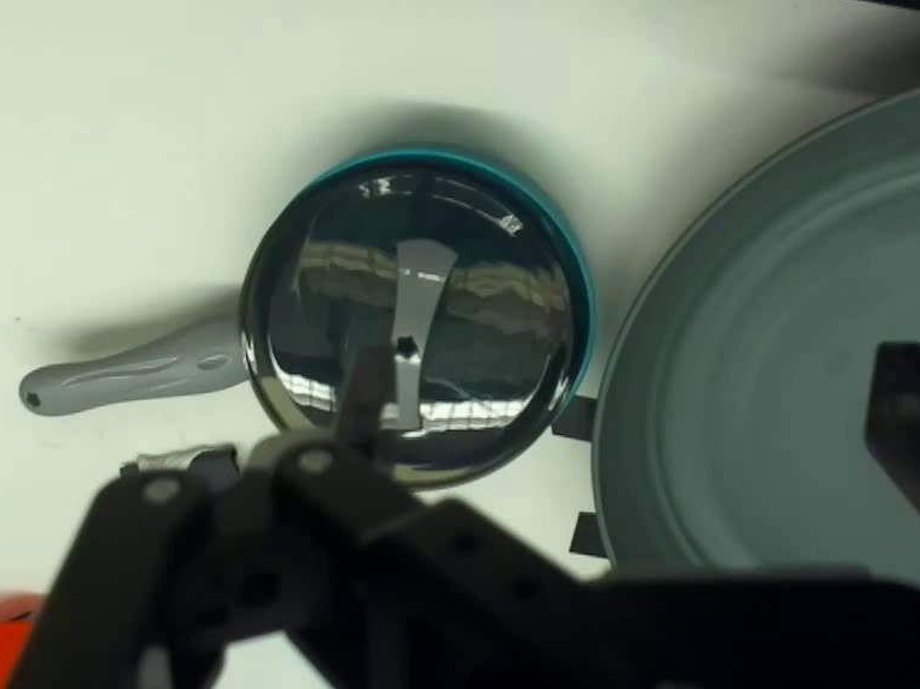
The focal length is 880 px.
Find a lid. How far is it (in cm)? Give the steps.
Location: (414, 261)
Endpoints: (262, 244), (575, 383)
Size in the image = √((575 - 262)² + (383 - 244)²) = 342 px
Real size ≈ 11.3 cm
Depth = focal length · real size / size in the image = 880 · 11.3 / 342 = 29.1 cm
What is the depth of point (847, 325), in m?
0.297
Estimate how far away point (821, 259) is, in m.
0.289
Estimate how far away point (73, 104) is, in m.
0.309
